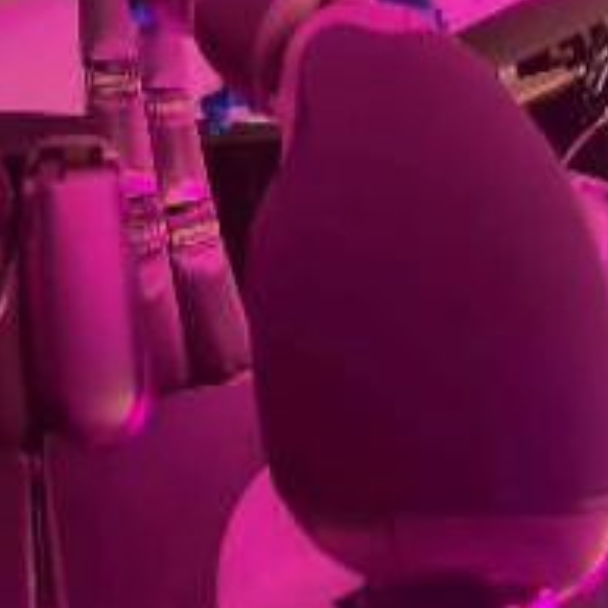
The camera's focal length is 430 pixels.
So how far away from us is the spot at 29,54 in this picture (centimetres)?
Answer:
Approximately 13.1 cm.
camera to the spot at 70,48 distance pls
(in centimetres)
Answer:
Approximately 14.0 cm.
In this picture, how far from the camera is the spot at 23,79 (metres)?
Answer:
Approximately 0.145 m.
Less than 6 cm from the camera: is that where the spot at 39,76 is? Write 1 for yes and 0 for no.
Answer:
0
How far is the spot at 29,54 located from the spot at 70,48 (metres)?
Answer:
Approximately 0.018 m.
